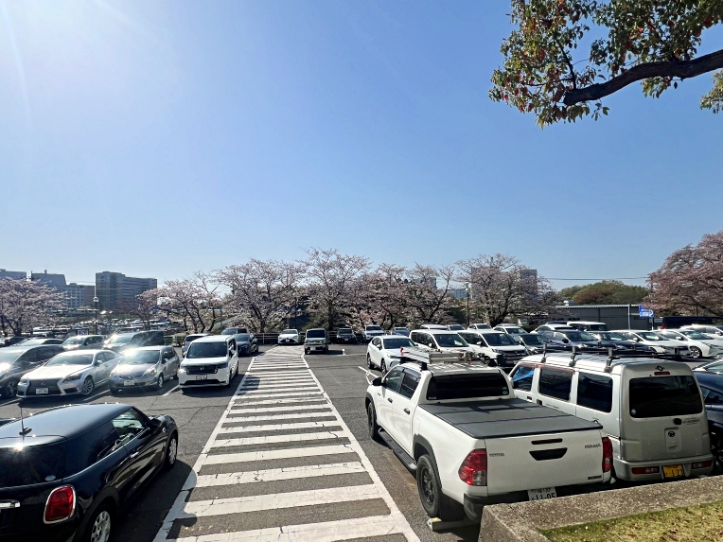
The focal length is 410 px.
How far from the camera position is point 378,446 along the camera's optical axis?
330 inches

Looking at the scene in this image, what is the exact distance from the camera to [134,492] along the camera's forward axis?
18.0 ft

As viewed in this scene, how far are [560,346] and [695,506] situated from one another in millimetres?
7007

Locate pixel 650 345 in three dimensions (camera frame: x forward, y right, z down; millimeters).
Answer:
(22632, 15813, 4222)

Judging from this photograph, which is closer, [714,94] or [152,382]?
[714,94]

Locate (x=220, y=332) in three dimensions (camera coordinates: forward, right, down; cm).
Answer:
(4021, -1424, 637)

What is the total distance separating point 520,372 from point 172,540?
21.6ft

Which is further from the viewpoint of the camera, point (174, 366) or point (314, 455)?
point (174, 366)

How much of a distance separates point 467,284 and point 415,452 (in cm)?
4480

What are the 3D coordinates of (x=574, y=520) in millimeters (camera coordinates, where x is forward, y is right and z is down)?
(3473, 1869, 2207)

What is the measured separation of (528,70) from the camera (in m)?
7.13

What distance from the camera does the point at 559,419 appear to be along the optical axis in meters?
5.07

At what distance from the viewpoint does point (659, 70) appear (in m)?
6.50

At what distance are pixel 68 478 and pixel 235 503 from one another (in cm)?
246

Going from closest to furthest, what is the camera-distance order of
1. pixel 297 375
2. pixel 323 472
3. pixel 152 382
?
pixel 323 472 < pixel 152 382 < pixel 297 375

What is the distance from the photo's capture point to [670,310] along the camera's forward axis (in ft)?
149

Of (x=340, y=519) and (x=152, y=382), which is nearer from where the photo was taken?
(x=340, y=519)

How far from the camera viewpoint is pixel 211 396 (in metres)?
14.1

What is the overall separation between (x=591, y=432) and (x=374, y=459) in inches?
166

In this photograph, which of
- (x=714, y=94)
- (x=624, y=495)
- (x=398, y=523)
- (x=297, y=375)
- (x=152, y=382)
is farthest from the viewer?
(x=297, y=375)

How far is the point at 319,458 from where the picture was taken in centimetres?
773

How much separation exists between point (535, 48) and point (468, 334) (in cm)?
1685

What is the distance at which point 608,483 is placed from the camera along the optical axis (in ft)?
16.0
